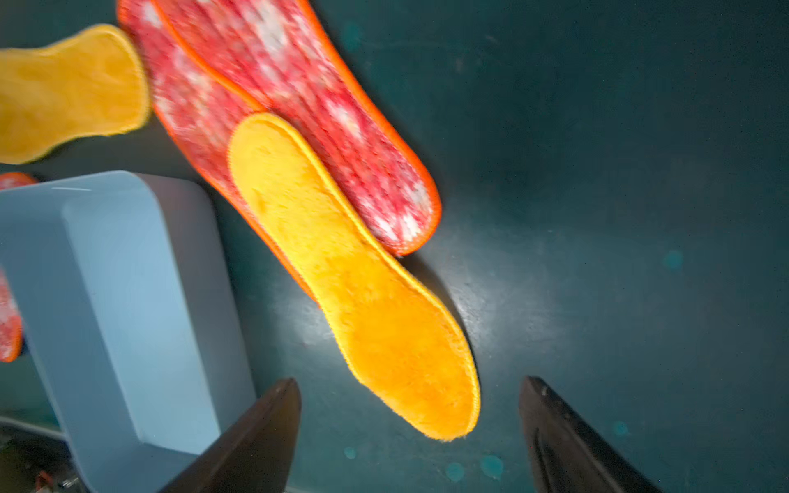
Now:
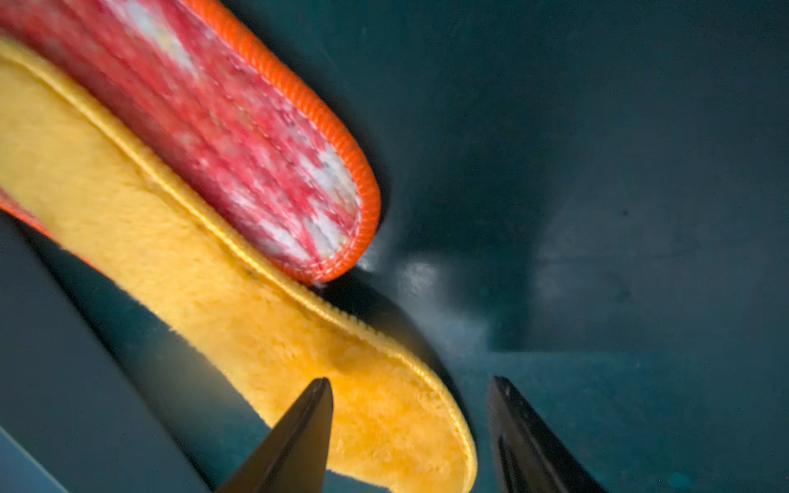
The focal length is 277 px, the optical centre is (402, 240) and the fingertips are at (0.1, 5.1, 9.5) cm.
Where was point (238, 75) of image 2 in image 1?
[382, 144]
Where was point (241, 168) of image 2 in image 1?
[370, 187]
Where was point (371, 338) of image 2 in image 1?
[425, 292]
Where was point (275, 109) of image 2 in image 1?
[396, 160]
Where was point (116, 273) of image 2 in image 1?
[284, 237]
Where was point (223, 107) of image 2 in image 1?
[370, 157]
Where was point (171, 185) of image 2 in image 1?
[335, 191]
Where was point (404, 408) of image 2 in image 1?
[437, 344]
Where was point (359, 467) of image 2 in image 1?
[399, 393]
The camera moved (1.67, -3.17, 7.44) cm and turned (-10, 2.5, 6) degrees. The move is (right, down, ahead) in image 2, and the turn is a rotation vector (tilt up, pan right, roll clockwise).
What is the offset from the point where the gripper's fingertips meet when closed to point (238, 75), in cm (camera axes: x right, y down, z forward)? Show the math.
Match in image 1: (382, 144)
Lens distortion: small
Without the rotation = (382, 144) rotated by (10, -2.5, -6) degrees = (354, 89)
Disparity in x = 354 - 238 = 116 px
Pixels from centre = 354 - 402 = -48 px
Depth = (focal length · move right - pixels from centre · move ahead) / disparity = (277 · 1.67 - (-48) · 7.44) / 116 = (462.59 - (-357.12)) / 116 = 819.71 / 116 = 7.1 cm
Right of the camera ≈ -4.2 cm
Down from the camera ≈ -3.9 cm
From the fingertips = (right, down, depth) - fingertips = (-4.2, -3.9, 7.1) - (0.1, 5.1, 9.5) = (-4.3, -9.0, -2.4) cm
Would the fingertips close on that exact spot? no
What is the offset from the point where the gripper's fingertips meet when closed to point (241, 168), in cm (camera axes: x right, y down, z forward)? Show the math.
Match in image 1: (370, 187)
Lens distortion: small
Without the rotation = (370, 187) rotated by (10, -2.5, -6) degrees = (347, 139)
Disparity in x = 347 - 241 = 106 px
Pixels from centre = 347 - 402 = -55 px
Depth = (focal length · move right - pixels from centre · move ahead) / disparity = (277 · 1.67 - (-55) · 7.44) / 106 = (462.59 - (-409.2)) / 106 = 871.79 / 106 = 8.2 cm
Right of the camera = (x - centre x) · depth / focal length = (241 - 402) · 8.2 / 277 = -4.8 cm
Down from the camera = (y - centre y) · depth / focal length = (168 - 240) · 8.2 / 277 = -2.1 cm
From the fingertips = (right, down, depth) - fingertips = (-4.8, -2.1, 8.2) - (0.1, 5.1, 9.5) = (-4.9, -7.2, -1.3) cm
Would the fingertips close on that exact spot? no
